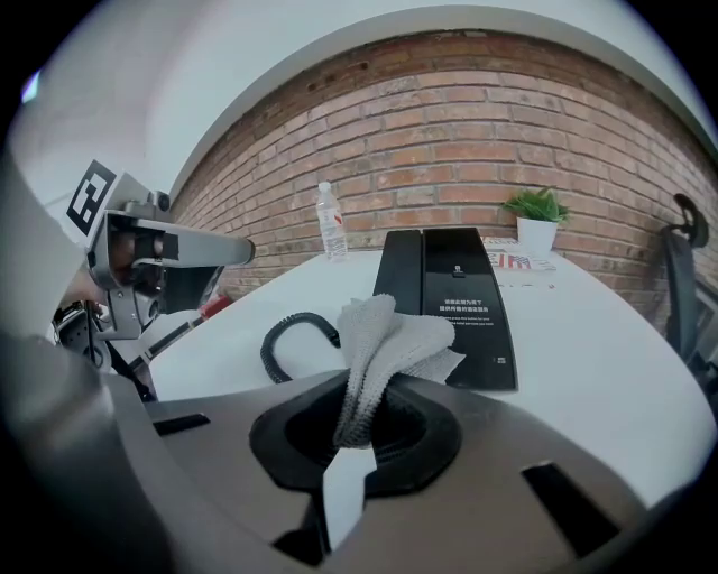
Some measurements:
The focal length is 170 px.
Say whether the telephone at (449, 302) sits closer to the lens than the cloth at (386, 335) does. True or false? False
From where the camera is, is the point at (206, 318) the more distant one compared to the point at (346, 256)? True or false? True
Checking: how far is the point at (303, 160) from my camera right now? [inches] 20.3
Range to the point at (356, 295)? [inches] 11.8
